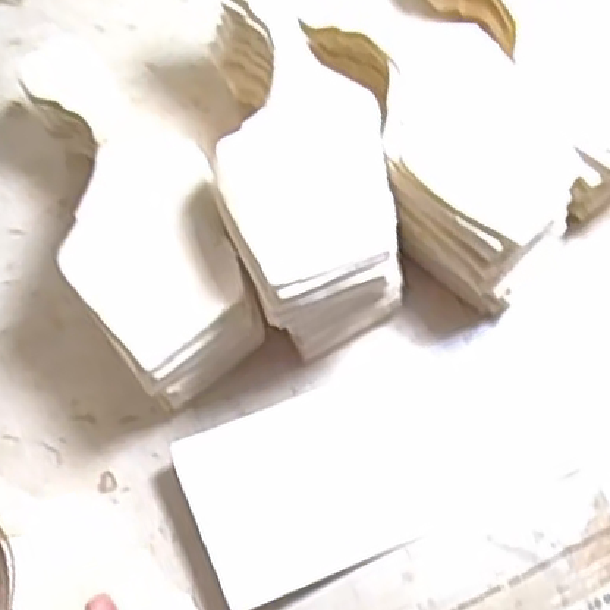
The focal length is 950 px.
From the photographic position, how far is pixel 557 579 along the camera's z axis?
50.9cm

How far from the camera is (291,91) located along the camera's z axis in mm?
484

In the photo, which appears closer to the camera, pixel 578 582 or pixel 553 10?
pixel 578 582

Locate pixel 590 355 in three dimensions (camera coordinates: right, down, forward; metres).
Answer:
(0.161, 0.029, 0.537)

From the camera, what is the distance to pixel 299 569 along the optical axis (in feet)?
1.65

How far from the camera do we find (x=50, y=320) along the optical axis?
553 mm

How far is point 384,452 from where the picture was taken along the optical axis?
52.9 cm

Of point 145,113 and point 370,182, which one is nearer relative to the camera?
point 370,182

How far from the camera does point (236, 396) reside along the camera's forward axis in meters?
0.54

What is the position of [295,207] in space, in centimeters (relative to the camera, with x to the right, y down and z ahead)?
(-0.5, -4.7, 46.0)

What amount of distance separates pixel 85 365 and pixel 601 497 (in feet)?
0.98

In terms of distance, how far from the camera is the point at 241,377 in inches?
21.47

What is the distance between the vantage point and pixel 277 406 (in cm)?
53.0

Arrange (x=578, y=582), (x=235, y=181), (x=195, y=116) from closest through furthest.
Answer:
(x=235, y=181) < (x=578, y=582) < (x=195, y=116)

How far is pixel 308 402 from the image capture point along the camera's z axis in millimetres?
533

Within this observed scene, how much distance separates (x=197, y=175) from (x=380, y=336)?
14.1cm

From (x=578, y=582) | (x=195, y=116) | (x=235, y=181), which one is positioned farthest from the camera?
(x=195, y=116)

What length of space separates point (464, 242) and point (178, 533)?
21.8 centimetres

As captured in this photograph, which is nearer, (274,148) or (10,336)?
(274,148)

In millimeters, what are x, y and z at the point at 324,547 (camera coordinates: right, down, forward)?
(11, 131, 510)

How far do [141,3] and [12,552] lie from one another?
13.93 inches

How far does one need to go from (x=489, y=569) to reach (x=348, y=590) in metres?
0.08

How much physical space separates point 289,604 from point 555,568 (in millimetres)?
145
